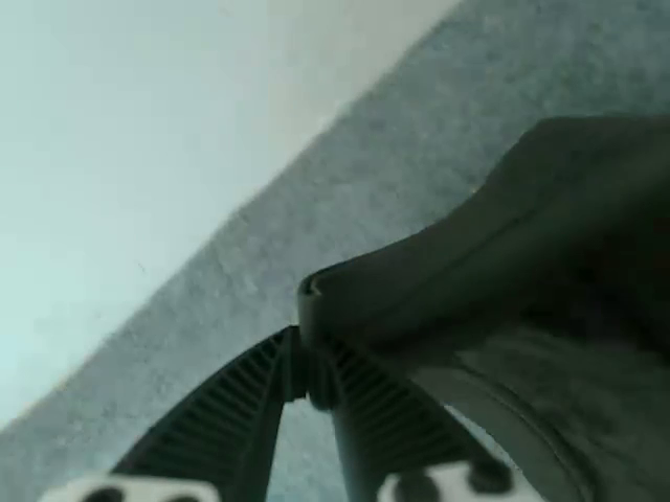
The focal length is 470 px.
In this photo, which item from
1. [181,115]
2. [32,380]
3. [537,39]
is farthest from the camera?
[32,380]

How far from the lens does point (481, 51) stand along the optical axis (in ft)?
0.902

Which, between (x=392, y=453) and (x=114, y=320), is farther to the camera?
(x=114, y=320)

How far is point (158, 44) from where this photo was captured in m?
0.255

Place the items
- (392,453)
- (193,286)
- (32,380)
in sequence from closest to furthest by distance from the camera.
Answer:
(392,453) → (193,286) → (32,380)

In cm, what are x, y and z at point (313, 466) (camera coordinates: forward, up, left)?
(27.5, -12.5, 1.1)

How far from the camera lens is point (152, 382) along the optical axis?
1.170 ft

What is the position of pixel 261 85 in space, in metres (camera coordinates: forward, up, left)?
(0.297, 0.104, 0.045)

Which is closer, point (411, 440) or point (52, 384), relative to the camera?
point (411, 440)

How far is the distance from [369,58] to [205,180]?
0.138m

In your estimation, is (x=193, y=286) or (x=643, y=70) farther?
(x=193, y=286)

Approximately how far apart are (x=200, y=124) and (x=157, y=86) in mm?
36

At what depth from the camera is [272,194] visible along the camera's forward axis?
33.4 centimetres

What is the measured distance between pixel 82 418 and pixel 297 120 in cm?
29.9

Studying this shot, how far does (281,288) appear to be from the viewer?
312 mm

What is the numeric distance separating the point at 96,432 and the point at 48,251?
15.5cm

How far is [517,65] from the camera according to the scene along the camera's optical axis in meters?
0.262

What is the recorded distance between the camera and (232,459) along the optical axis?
0.085 meters

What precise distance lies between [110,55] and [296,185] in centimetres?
13.2

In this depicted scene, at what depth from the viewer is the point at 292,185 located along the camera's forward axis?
1.071ft

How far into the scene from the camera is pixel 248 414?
0.097 meters

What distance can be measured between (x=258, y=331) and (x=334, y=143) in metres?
0.135

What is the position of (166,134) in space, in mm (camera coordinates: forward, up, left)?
(296, 73, 104)
